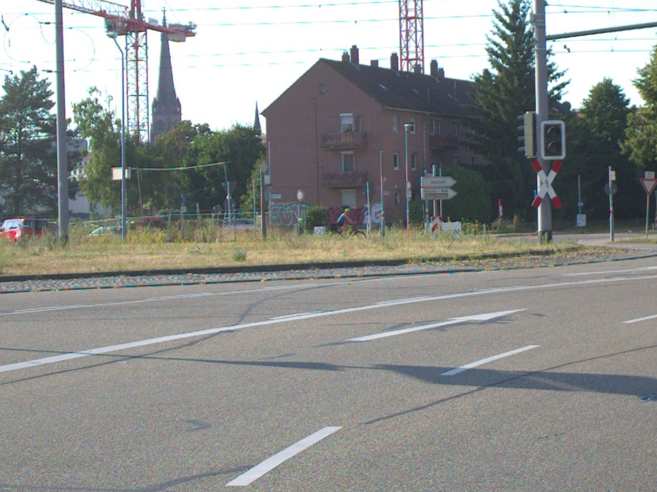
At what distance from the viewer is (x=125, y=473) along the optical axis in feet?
34.9

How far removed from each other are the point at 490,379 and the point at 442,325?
5.83 meters

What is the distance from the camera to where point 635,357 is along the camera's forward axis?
17.9 meters

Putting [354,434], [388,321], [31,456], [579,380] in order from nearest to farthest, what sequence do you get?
[31,456], [354,434], [579,380], [388,321]

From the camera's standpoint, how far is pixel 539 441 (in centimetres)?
1205

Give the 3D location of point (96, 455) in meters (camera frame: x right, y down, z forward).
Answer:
(-1.39, 1.25, 11.49)

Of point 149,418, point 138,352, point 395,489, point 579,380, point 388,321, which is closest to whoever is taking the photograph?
point 395,489

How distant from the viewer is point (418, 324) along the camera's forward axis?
22289 mm

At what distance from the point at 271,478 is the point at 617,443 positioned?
2510 millimetres

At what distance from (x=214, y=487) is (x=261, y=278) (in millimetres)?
21635

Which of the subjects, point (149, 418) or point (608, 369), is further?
point (608, 369)

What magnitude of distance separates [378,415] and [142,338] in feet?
23.8

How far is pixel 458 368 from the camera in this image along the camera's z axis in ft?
56.0

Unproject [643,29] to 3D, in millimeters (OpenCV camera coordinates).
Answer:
(7897, -5406, 47893)

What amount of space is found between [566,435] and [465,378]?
3.82 m

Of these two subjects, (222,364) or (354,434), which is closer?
(354,434)

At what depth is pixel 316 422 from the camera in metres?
13.2

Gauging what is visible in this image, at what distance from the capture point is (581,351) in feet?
61.2

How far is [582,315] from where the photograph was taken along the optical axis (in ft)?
76.0

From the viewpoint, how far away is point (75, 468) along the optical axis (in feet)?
35.9

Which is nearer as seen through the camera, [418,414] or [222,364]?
[418,414]

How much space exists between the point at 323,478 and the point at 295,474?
0.94 feet

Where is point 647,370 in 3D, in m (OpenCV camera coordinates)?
(2.80, 1.08, 16.77)
